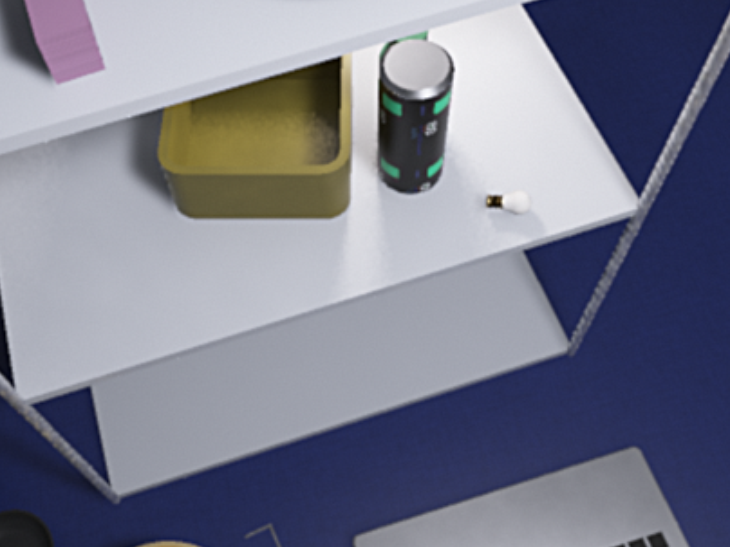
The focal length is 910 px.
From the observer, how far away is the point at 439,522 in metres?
0.92

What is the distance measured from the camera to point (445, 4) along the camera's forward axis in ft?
1.47

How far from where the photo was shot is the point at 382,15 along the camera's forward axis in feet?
1.46

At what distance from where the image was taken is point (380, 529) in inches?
35.88

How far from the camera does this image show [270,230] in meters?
0.73

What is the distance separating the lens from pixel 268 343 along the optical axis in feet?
3.27

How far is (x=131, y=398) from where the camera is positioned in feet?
3.18

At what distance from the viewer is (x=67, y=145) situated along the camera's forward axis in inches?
30.07
